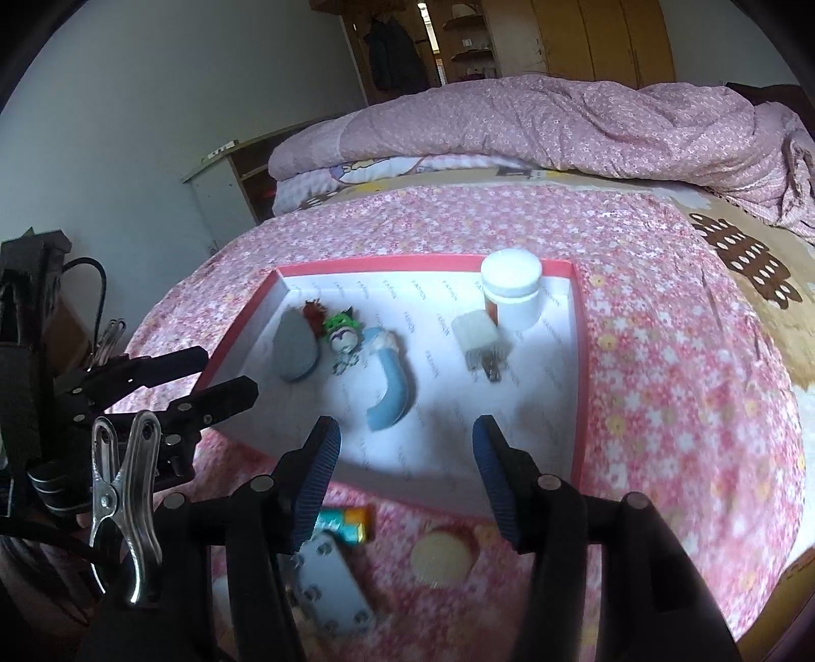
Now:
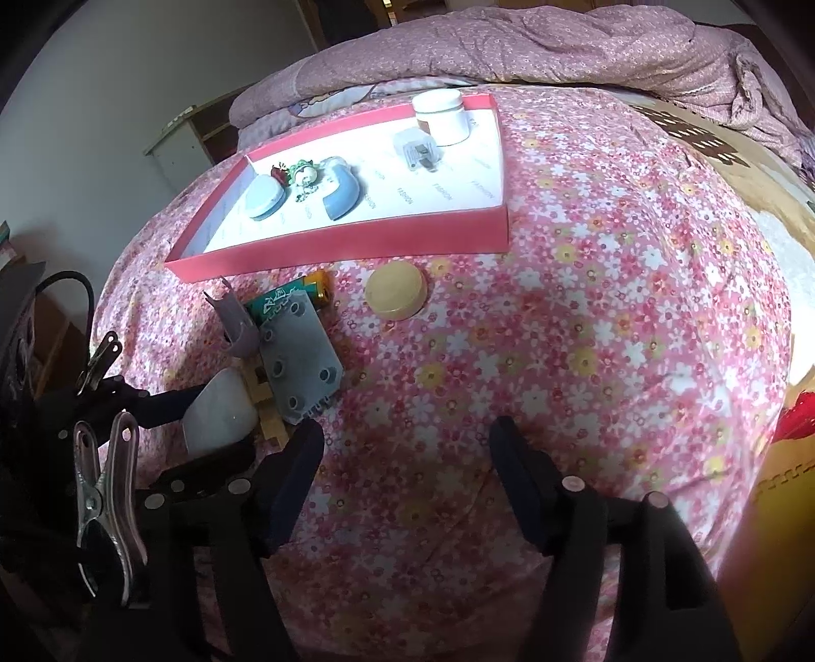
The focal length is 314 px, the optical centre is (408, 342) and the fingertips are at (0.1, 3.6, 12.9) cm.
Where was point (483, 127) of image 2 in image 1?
[557, 304]
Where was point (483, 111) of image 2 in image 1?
[561, 280]
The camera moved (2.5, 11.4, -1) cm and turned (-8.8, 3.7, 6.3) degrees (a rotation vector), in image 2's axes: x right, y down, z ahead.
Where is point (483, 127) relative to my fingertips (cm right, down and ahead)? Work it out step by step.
In image 1: (557, 304)
Lens distortion: too large to triangulate
Depth by eye ≈ 22.2 cm
Right of the camera ≈ 6.5 cm
Down from the camera ≈ -18.9 cm
From the fingertips = (right, down, depth) − fingertips = (6.5, -18.9, 22.2) − (0.1, 3.6, 12.9) = (6.4, -22.5, 9.3) cm
Between the fingers? no
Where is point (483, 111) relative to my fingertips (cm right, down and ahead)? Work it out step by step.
In image 1: (561, 280)
Lens distortion: too large to triangulate
Depth by eye ≈ 21.4 cm
Right of the camera ≈ 6.6 cm
Down from the camera ≈ -20.3 cm
From the fingertips = (right, down, depth) − fingertips = (6.6, -20.3, 21.4) − (0.1, 3.6, 12.9) = (6.5, -23.9, 8.5) cm
Between the fingers? no
